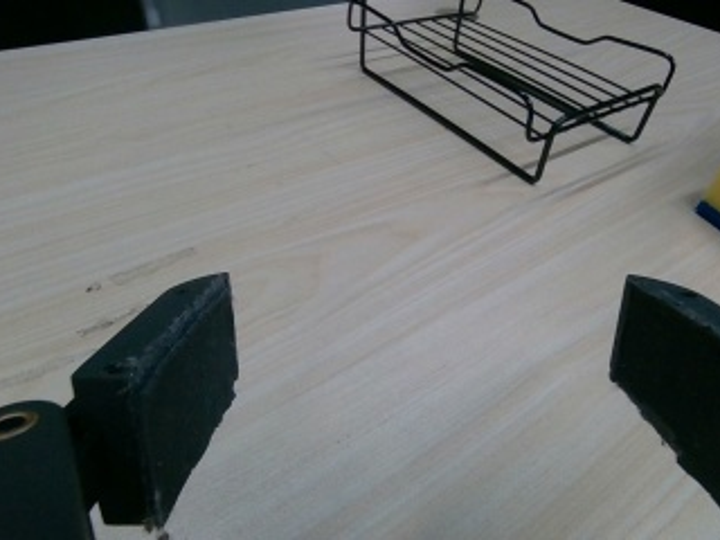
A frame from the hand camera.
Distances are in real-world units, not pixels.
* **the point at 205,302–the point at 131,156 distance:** 26.2 cm.
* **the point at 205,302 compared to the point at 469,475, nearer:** The point at 205,302.
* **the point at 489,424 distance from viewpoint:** 18.7 cm.
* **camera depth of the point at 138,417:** 6.5 cm.
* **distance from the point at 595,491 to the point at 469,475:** 4.5 cm.
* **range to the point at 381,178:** 30.0 cm.
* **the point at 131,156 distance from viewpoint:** 31.0 cm.
